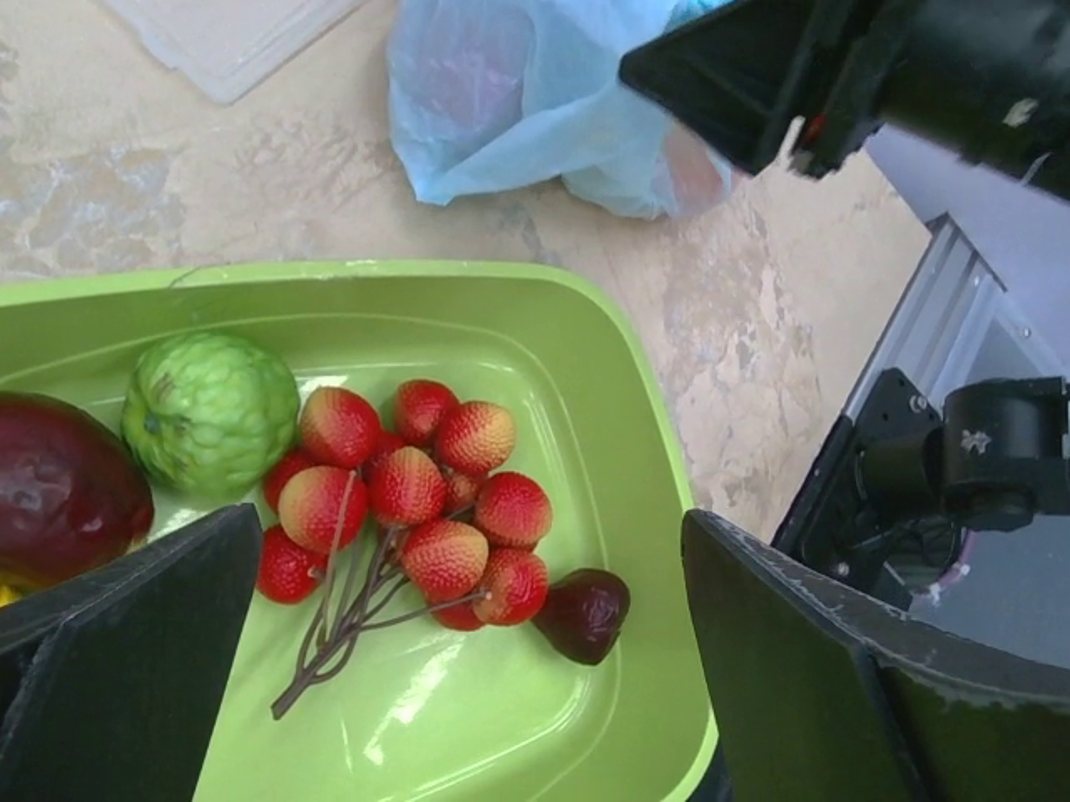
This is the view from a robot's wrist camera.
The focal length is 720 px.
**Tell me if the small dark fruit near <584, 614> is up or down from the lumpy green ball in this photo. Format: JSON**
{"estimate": "down"}

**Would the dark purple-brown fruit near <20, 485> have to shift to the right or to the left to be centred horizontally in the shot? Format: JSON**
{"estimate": "right"}

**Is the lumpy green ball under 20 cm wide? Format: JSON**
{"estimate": true}

